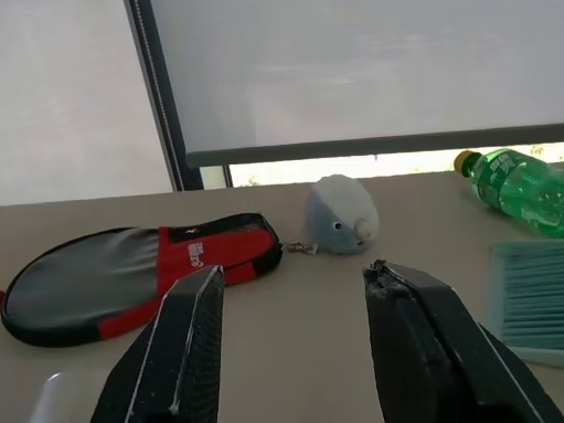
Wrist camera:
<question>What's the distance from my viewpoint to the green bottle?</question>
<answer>Somewhere near 0.405 m.</answer>
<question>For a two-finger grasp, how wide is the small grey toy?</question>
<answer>About 0.071 m.</answer>
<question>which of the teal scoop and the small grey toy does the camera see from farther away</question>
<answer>The small grey toy is further away.</answer>
